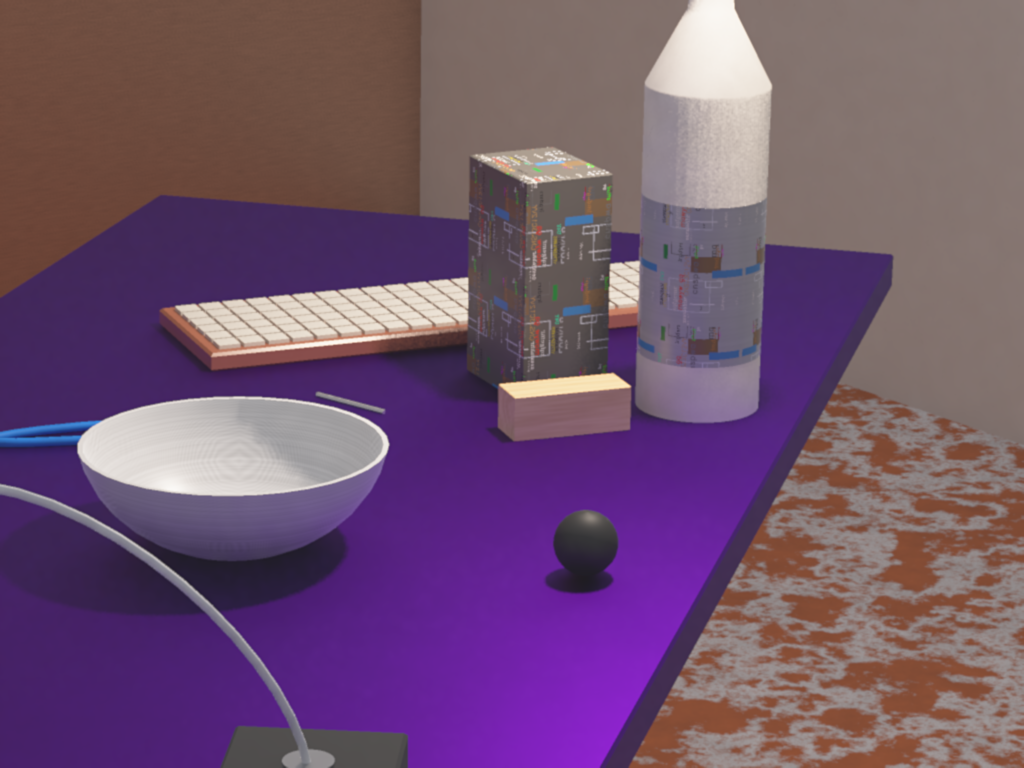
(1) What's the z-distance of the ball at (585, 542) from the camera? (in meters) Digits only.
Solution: 1.87
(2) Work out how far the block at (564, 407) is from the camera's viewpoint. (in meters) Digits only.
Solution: 2.15
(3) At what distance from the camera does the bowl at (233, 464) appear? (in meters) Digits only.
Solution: 2.01
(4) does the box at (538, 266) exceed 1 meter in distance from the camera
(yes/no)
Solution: yes
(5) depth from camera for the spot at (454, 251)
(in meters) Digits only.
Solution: 2.62
